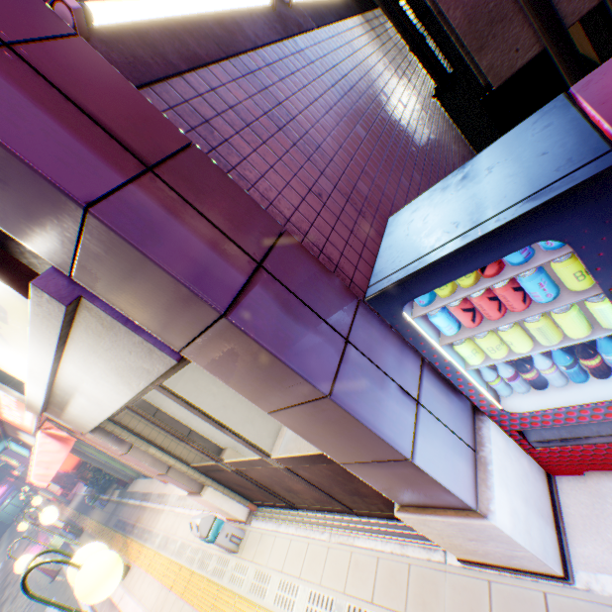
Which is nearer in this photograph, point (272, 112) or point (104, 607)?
point (272, 112)

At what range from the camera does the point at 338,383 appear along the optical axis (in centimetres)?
148

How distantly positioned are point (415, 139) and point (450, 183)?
2863 mm

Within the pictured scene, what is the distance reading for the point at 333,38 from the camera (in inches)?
147

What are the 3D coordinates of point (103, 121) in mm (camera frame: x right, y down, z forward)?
(-797, -728, 1246)

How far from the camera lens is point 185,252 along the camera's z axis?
125 cm

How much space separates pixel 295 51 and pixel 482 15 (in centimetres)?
272

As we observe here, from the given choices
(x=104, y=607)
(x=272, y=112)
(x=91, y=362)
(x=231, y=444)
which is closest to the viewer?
(x=91, y=362)

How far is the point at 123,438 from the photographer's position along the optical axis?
166 inches

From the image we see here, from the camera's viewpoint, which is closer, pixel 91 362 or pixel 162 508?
pixel 91 362

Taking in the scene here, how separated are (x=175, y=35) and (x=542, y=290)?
249 centimetres

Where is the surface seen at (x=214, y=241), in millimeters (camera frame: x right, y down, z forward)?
(-391, -278, 1355)

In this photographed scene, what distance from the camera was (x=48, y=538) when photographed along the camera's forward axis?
18255 millimetres

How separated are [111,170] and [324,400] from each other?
1276 millimetres

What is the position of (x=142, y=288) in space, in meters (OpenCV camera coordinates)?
(-0.68, -0.07, 1.32)

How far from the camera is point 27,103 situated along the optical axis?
1.09 metres

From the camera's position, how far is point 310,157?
2341 millimetres

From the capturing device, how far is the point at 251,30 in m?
2.50

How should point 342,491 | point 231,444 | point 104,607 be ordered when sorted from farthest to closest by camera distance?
point 104,607, point 231,444, point 342,491

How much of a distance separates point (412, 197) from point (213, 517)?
489 centimetres

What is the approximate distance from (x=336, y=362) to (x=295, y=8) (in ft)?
12.6

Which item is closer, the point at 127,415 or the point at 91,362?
the point at 91,362

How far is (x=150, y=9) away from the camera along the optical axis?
1.73m
